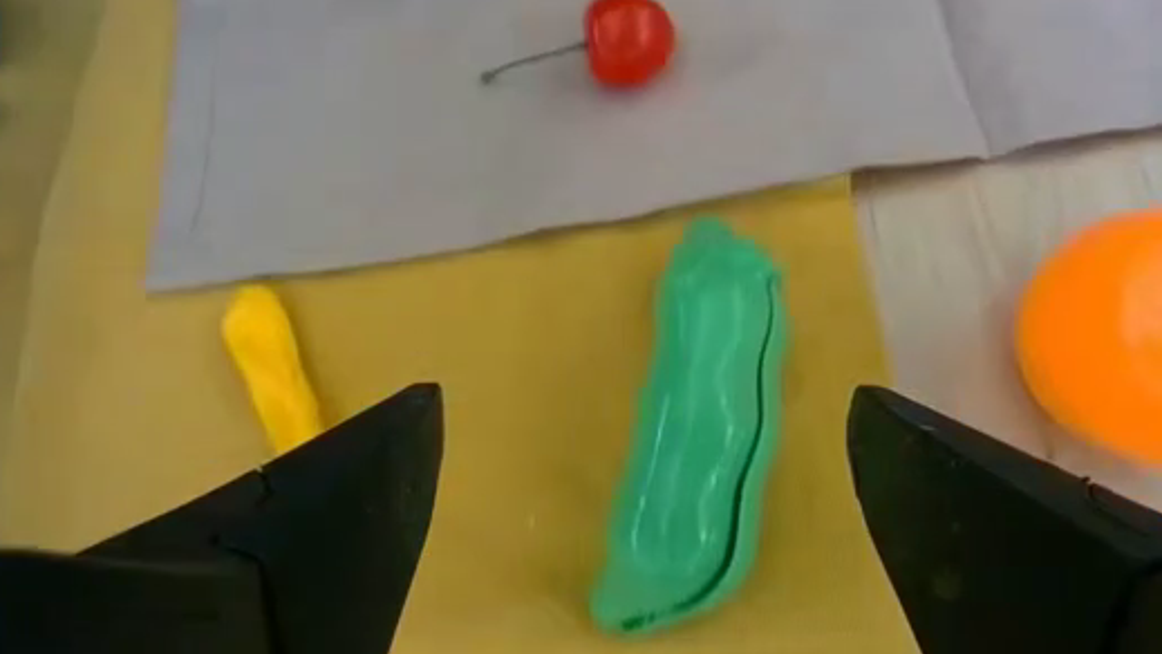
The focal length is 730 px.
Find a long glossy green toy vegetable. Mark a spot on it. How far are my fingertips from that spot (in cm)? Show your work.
Where the fingertips would meet: at (649, 423), depth ≈ 11.0 cm
Long glossy green toy vegetable: at (681, 545), depth ≈ 14.2 cm
Forward = object depth − fingertip depth = 14.2 − 11.0 = 3.2 cm
Right of the fingertips ≈ 0.9 cm
Down from the fingertips ≈ 3.0 cm
Straight-line distance = √(forward² + right² + down²) = √(3.2² + 0.9² + 3.0²) = 4.5 cm
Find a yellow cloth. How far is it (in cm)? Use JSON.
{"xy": [66, 415], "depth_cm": 18.9}
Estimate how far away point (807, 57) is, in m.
0.198
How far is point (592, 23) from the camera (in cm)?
19.2
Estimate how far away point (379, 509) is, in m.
0.081
